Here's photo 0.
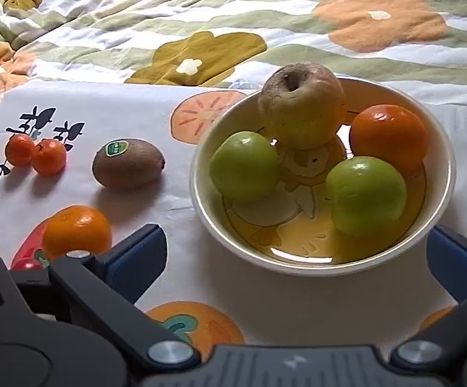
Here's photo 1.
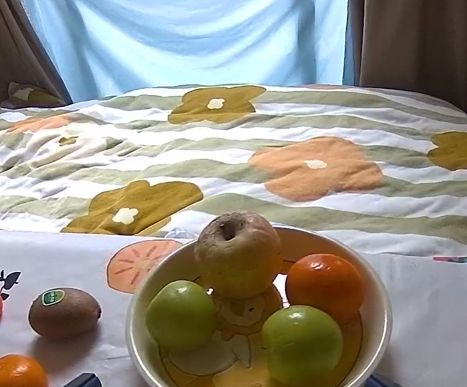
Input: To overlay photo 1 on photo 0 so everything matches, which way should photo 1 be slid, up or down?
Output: up
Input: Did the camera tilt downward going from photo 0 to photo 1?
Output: no
